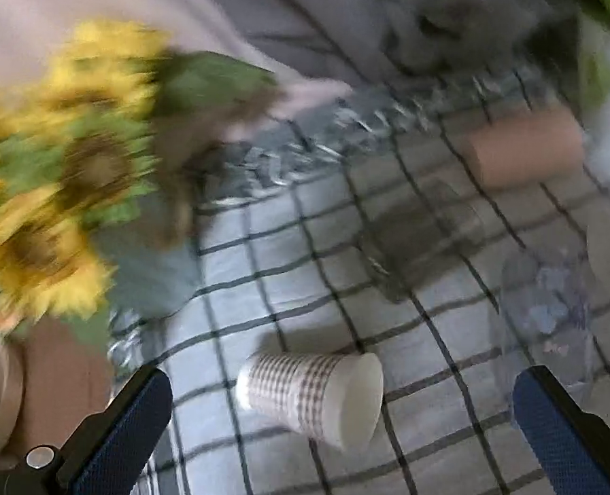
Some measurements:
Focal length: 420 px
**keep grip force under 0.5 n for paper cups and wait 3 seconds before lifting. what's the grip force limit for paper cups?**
the grip force should stay under 0.5 n.

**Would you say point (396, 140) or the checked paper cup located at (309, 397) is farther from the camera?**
point (396, 140)

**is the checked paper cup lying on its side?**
yes, it's on its side

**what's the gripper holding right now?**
it isn't holding anything, the fingers are open and empty.

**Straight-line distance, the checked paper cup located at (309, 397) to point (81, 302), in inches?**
~6.4 in

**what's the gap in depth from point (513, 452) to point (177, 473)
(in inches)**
~2.6 in

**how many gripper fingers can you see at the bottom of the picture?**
two fingers

